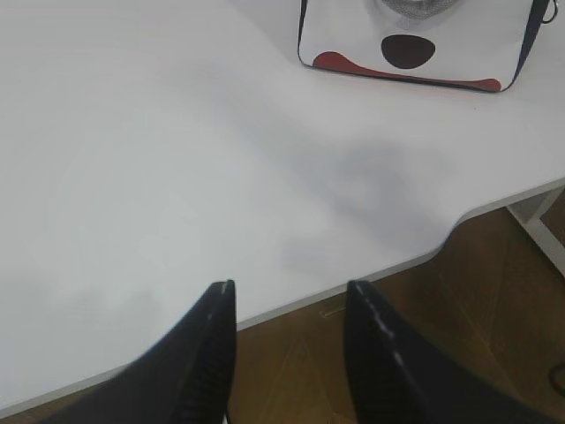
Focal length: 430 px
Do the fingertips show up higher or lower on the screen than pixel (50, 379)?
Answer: higher
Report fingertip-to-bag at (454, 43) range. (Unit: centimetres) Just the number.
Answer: 40.4
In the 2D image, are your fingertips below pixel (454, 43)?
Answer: yes
